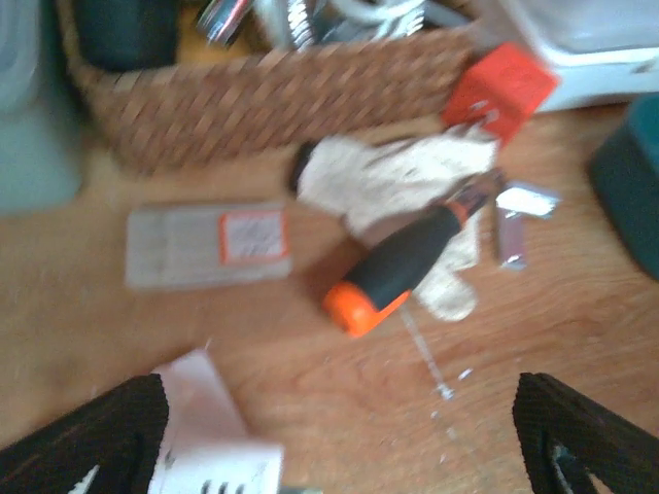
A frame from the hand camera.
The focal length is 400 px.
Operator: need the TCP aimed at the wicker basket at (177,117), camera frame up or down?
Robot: up
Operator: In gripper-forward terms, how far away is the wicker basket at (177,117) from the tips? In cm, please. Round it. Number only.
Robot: 18
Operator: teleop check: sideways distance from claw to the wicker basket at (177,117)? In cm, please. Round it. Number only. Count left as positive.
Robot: 10
